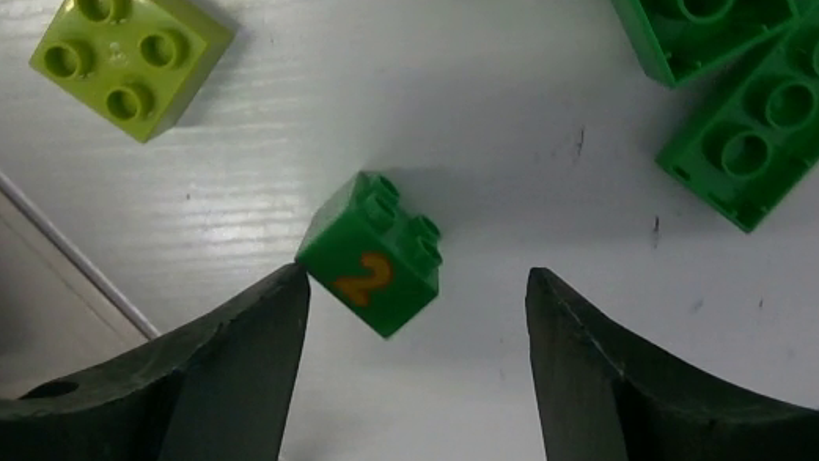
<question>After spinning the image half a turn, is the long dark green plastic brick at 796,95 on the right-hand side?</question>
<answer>no</answer>
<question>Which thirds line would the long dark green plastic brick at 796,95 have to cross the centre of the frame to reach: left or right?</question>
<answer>left</answer>
